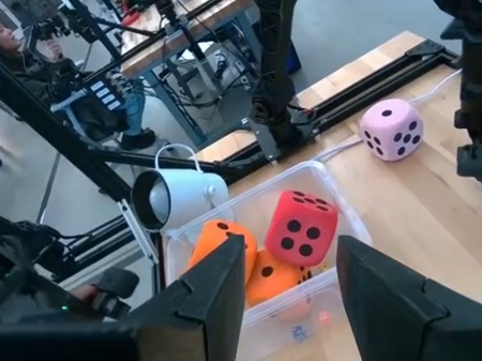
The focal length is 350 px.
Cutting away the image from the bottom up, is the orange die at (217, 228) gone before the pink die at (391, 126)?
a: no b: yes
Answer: b
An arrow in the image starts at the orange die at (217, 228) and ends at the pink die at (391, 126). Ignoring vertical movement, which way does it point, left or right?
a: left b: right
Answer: b
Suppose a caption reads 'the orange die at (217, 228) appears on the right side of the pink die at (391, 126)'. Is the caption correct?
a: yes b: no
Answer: b
